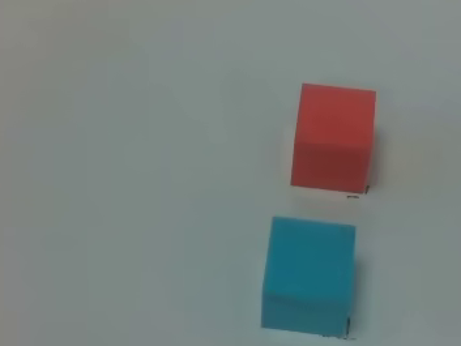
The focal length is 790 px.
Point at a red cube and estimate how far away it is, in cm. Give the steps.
Position in the image: (333, 133)
Edges: (329, 189), (340, 88)
Apparent size = √((340 − 329)² + (189 − 88)²) = 102 px
Real size ≈ 5.5 cm
Depth = focal length × real size ÷ apparent size = 790 × 5.5 ÷ 102 = 42.6 cm
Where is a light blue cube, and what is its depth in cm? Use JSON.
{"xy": [307, 272], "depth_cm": 36.9}
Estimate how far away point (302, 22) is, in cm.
51.9
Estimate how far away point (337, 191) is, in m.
0.44
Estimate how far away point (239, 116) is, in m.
0.47
